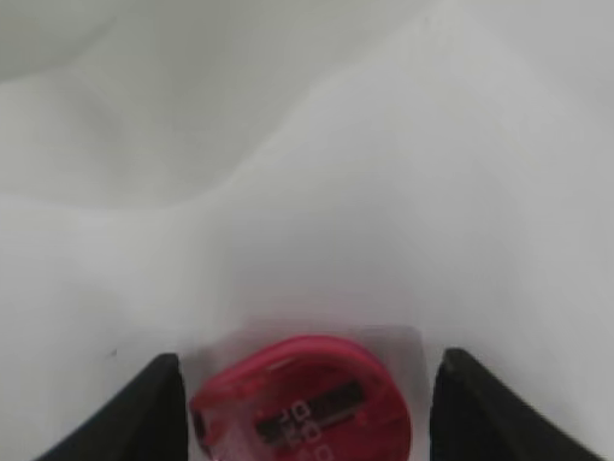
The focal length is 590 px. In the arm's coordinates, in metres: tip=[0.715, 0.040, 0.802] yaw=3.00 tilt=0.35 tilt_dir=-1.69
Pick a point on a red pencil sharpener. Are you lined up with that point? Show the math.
Red pencil sharpener: pixel (300, 438)
Where the gripper would land: (306, 368)
Error right in the picture ≈ -0.002 m
Error up in the picture ≈ -0.010 m
Picture right, in the arm's axes = (cos(yaw), sin(yaw)) = (cos(3.00), sin(3.00)) = (-0.990, 0.141)
Picture up, in the arm's axes = (-sin(yaw), cos(yaw)) = (-0.141, -0.990)
Move = error right × picture right + error up × picture up = -0.002 × (-0.990, 0.141) + (-0.010) × (-0.141, -0.990) = (0.003, 0.010) m
Target = tip + move = (0.715, 0.040) + (0.003, 0.010) = (0.718, 0.050) m
Distance to move = √(0.003² + 0.010²) = 0.010 m
Lined up (within 0.02 m)? 0.010 < 0.02, so yes
